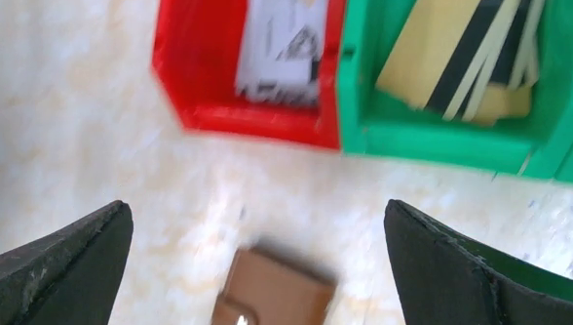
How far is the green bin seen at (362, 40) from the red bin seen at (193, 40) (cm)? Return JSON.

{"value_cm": 12.2}

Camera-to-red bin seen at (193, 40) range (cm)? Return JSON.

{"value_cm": 28.7}

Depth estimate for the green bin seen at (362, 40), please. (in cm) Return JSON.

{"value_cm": 22.9}

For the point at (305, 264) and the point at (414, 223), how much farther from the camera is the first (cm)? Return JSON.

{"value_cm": 19.6}

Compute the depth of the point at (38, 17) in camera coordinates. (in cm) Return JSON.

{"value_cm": 39.3}

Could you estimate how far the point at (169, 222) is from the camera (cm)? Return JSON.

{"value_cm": 35.4}

